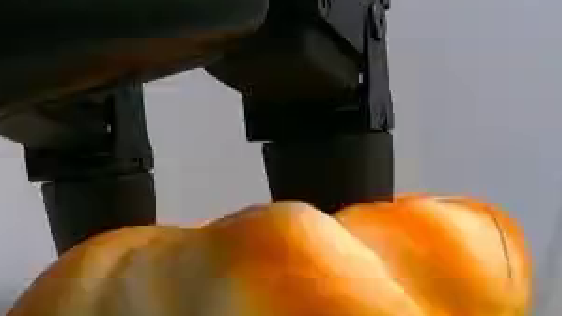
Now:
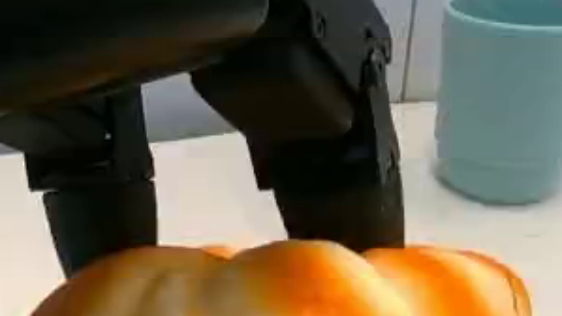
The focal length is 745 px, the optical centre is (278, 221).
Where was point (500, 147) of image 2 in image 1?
out of view
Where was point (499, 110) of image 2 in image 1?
out of view
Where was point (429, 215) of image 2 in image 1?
out of view
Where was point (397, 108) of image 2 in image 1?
out of view
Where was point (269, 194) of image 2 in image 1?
out of view
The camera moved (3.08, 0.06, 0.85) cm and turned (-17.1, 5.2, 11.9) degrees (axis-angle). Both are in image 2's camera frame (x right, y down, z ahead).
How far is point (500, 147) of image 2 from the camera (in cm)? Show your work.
Same point in image 1: out of view, so can't triangulate
Estimated depth ≈ 35.8 cm
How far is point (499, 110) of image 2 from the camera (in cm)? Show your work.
Same point in image 1: out of view, so can't triangulate
Estimated depth ≈ 34.7 cm
